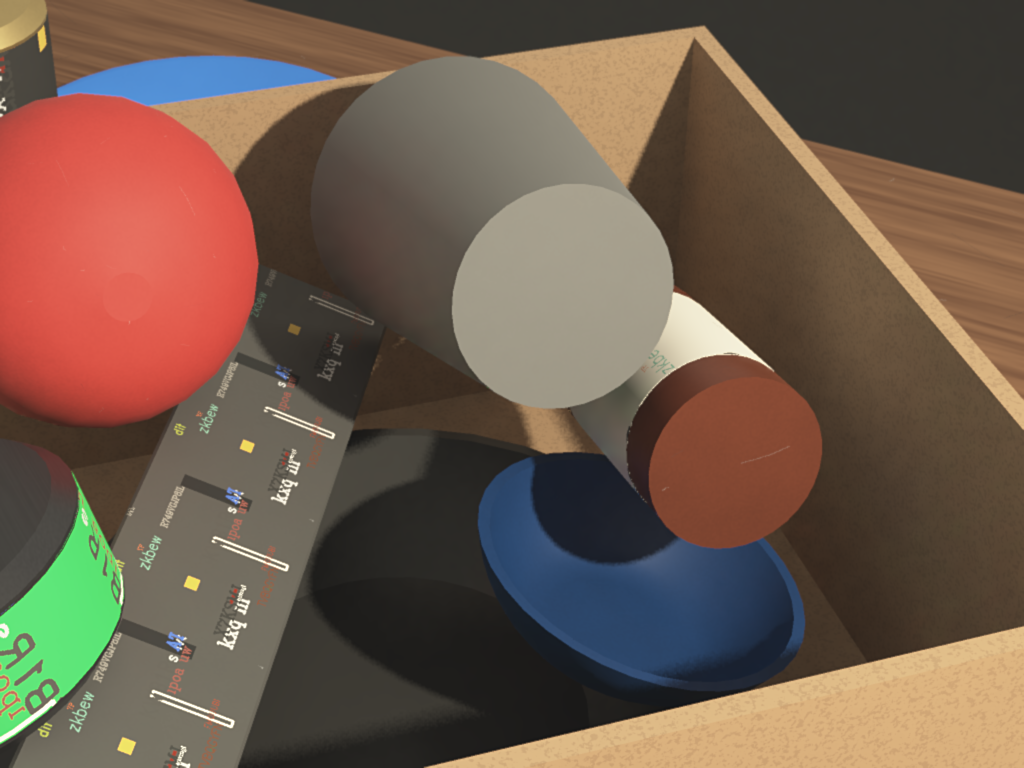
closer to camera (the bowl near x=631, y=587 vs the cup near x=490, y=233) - the cup
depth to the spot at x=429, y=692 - 54.8 cm
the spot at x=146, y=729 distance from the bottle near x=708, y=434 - 14.8 cm
